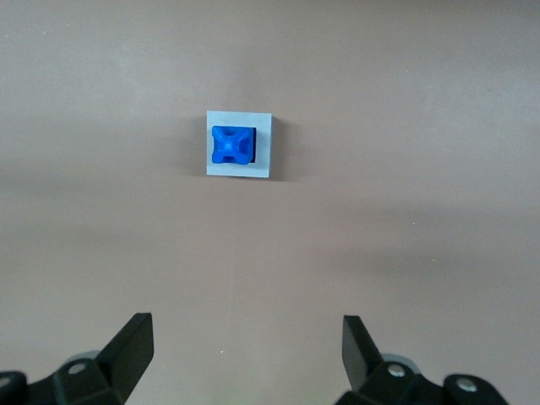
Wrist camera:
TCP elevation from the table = 41cm
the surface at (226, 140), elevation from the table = 10cm
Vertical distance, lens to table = 55cm
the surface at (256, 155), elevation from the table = 8cm
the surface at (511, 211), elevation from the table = 0cm
